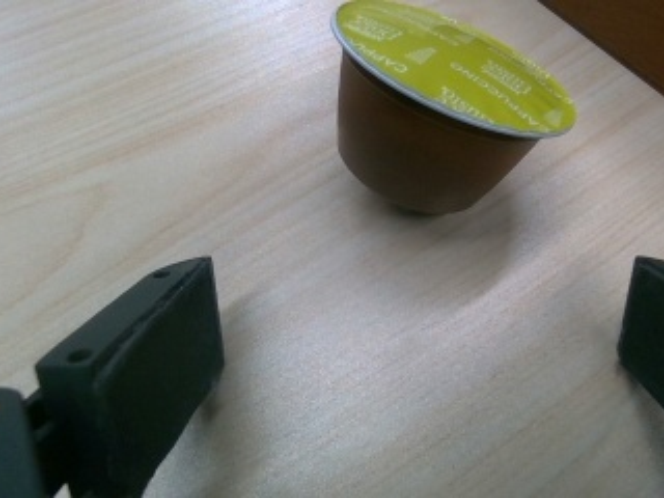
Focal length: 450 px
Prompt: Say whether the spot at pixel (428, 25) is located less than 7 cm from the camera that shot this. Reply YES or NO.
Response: NO.

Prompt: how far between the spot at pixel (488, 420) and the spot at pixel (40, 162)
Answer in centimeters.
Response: Straight line: 14 cm.

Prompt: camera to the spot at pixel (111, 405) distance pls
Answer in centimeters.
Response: 6 cm or so.

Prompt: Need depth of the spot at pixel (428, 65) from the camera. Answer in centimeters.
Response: About 8 cm.

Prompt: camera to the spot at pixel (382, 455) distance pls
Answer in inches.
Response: 4 in or so.

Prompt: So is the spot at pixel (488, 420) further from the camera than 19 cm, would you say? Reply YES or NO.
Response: NO.

